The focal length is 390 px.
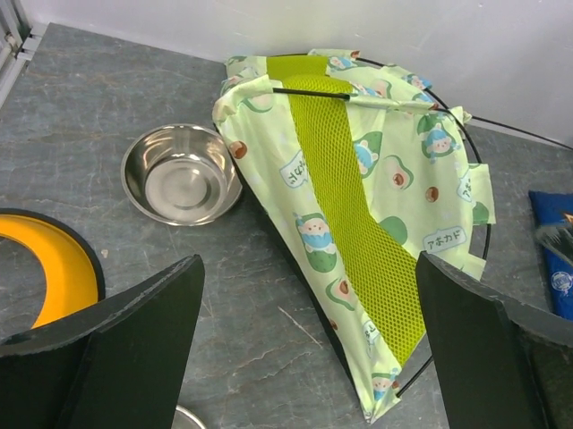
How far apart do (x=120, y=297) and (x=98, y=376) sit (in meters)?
0.027

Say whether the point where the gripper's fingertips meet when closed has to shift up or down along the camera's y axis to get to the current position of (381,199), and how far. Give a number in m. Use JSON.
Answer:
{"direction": "up", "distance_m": 0.036}

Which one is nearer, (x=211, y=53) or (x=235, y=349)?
(x=235, y=349)

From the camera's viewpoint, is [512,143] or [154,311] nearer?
[154,311]

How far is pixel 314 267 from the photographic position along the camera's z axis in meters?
0.354

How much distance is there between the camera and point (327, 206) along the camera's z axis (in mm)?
369

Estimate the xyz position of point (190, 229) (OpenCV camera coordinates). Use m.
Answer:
(-0.114, 0.018, 0.472)

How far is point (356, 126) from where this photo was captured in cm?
39.0

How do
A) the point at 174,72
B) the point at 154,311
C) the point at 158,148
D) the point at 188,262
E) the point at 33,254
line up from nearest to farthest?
the point at 154,311 → the point at 188,262 → the point at 33,254 → the point at 158,148 → the point at 174,72

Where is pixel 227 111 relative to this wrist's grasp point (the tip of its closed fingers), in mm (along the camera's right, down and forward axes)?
(-55, -101, 161)

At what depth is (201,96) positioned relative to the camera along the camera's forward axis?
1.863 ft

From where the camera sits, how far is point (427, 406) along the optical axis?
44.1cm

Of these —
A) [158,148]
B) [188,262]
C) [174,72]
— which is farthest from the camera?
[174,72]

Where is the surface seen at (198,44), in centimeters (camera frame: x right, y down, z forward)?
(-13.1, -25.5, 58.8)

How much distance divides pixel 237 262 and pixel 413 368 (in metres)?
0.249

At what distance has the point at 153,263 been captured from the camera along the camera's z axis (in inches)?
17.51

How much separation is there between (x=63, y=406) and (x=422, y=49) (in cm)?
62.6

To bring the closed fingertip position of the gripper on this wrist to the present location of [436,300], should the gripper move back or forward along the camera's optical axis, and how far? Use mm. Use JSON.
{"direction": "back", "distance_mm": 27}

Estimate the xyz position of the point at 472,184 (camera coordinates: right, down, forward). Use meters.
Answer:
(0.212, -0.034, 0.426)

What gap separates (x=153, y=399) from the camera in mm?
104

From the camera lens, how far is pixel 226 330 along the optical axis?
1.408ft

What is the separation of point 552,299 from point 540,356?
60.7 centimetres

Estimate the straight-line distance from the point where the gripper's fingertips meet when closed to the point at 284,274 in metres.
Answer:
0.330

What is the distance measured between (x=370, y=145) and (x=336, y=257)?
0.129 m

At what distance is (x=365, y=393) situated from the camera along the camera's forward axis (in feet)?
1.339

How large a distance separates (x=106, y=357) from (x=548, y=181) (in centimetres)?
79.1

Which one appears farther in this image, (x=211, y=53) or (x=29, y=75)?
(x=211, y=53)
